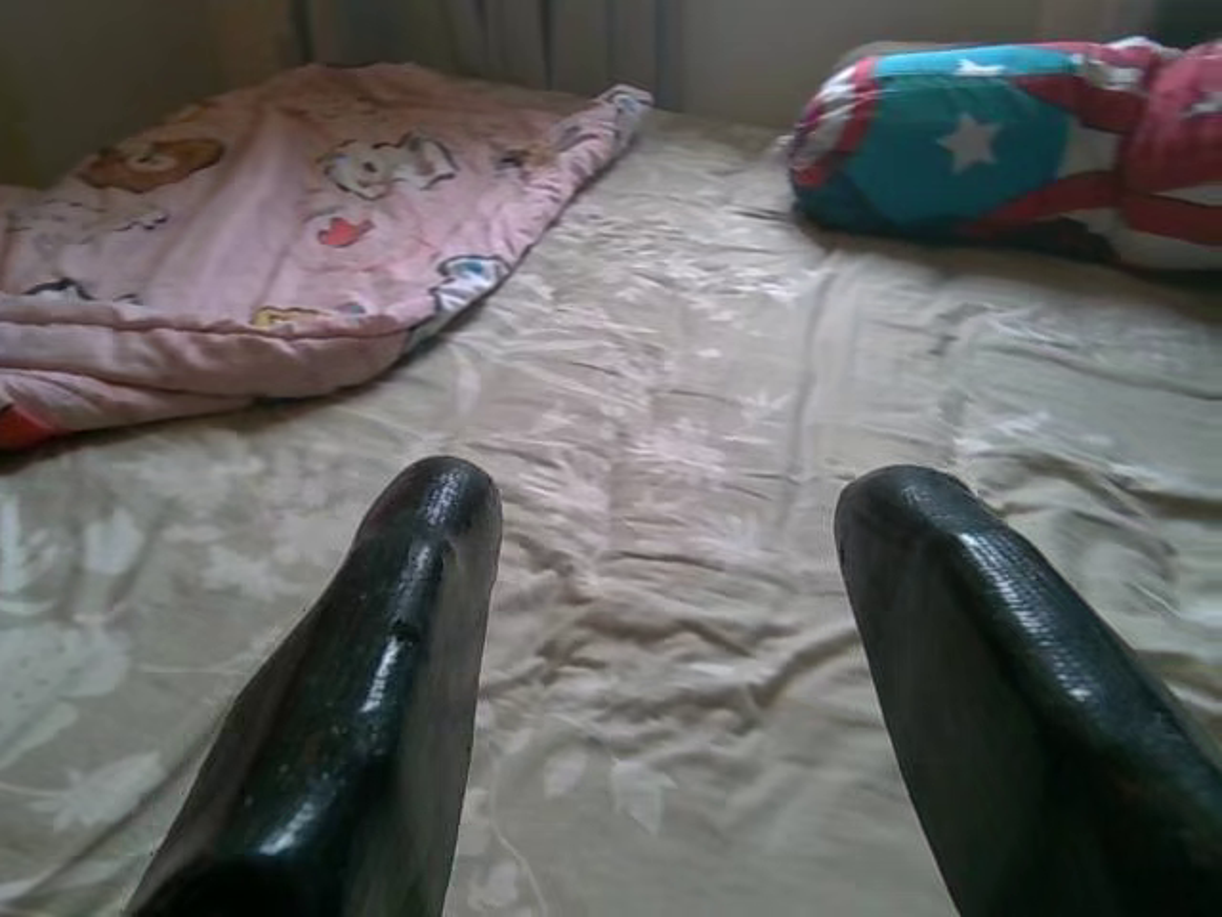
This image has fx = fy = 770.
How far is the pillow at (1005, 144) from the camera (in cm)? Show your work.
True span ≈ 23.7 cm
Opposite edges: (1005, 46), (1005, 243)
Span in the image = 243 − 46 = 197 px
Depth = focal length × true span ÷ span in the image = 770 × 23.7 ÷ 197 = 92.6 cm
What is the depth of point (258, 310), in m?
0.742
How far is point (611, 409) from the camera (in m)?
0.699
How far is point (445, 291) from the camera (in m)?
0.759
